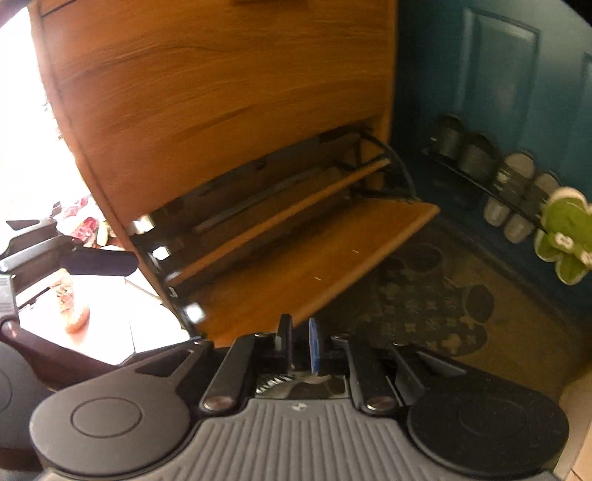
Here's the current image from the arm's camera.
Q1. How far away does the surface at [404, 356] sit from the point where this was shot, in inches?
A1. It's roughly 3.1 in from the lens.

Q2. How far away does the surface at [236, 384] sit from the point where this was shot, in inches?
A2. It's roughly 2.4 in from the lens.

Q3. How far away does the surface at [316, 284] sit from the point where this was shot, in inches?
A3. It's roughly 18.5 in from the lens.

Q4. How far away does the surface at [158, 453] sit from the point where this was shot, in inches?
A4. It's roughly 1.4 in from the lens.

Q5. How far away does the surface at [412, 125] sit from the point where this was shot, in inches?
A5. It's roughly 30.5 in from the lens.

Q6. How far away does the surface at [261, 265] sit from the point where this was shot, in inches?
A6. It's roughly 23.7 in from the lens.

